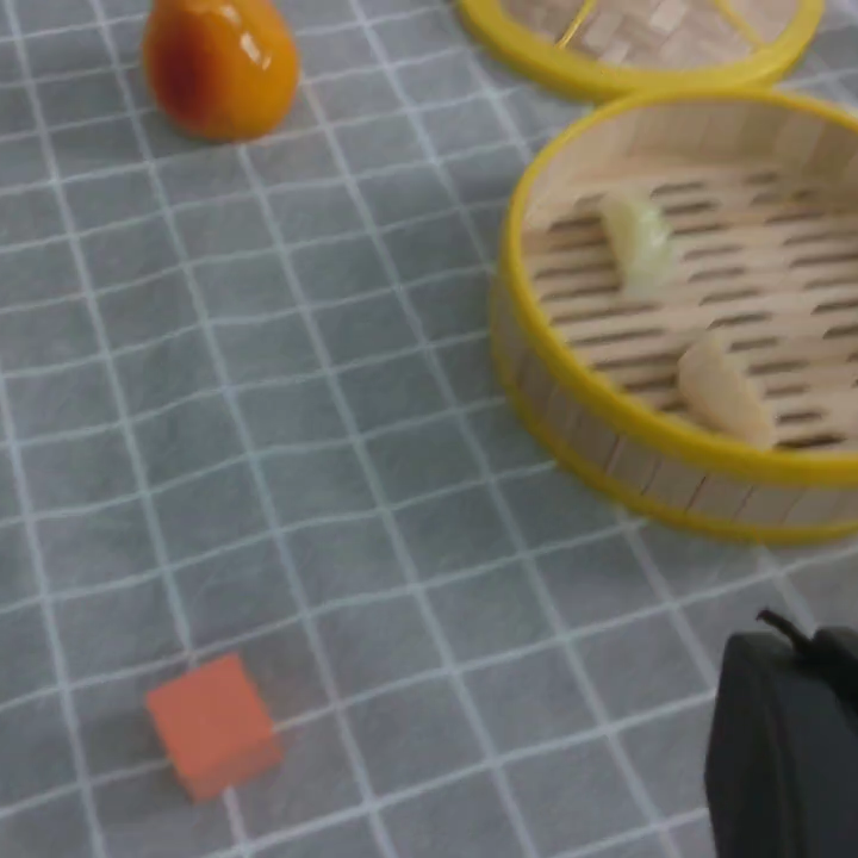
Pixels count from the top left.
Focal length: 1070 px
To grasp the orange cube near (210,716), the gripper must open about 4 centimeters.
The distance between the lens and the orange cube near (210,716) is 38 centimeters.
